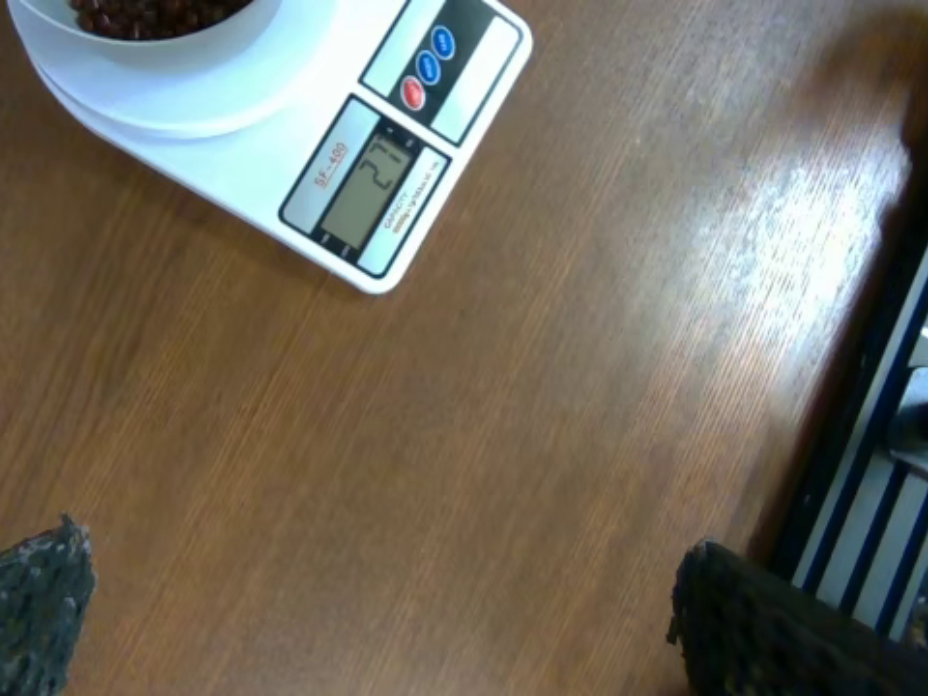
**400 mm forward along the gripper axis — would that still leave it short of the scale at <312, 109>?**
No.

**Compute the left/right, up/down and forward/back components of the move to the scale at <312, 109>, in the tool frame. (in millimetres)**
left 36 / up 45 / forward 230

